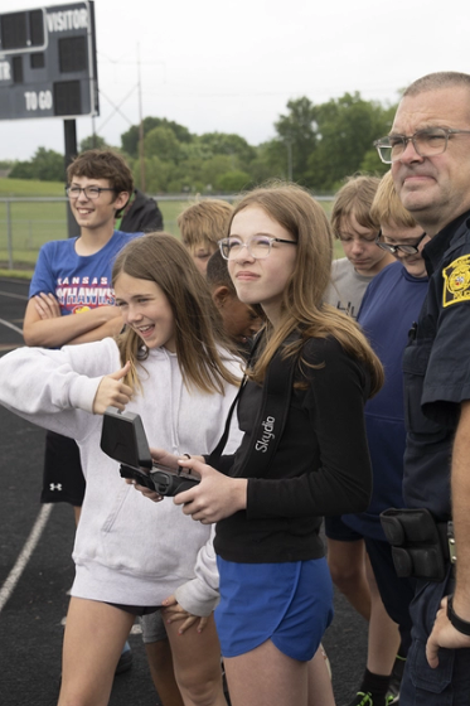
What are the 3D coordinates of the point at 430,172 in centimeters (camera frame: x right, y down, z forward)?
(43, -40, 201)

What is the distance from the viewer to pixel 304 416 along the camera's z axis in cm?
227

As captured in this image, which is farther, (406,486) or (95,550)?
(95,550)

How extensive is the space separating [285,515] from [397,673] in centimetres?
214

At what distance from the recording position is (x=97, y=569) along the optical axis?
2719mm

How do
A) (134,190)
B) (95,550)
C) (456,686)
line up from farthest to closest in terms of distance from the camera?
1. (134,190)
2. (95,550)
3. (456,686)

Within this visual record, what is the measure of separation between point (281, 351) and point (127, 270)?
0.75 meters

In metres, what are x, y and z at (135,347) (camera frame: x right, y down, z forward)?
(-0.31, -0.02, 2.85)

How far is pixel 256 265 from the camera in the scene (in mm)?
2364

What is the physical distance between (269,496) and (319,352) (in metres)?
0.37

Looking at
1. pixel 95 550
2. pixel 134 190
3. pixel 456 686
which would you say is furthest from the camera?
pixel 134 190

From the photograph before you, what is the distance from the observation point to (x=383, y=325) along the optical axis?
3237 millimetres

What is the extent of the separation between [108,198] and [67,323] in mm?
605

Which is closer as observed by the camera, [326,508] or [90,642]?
[326,508]

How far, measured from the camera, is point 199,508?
2.20 metres

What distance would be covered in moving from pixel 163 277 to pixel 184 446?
20.6 inches

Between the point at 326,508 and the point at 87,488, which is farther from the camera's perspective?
the point at 87,488

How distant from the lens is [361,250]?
3.78 m

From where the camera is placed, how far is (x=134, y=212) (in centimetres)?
459

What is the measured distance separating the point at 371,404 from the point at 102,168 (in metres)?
1.63

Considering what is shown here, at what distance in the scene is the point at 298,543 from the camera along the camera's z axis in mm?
2299

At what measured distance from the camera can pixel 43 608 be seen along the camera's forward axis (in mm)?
4952

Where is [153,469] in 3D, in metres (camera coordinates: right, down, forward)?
(-0.20, 0.29, 2.24)
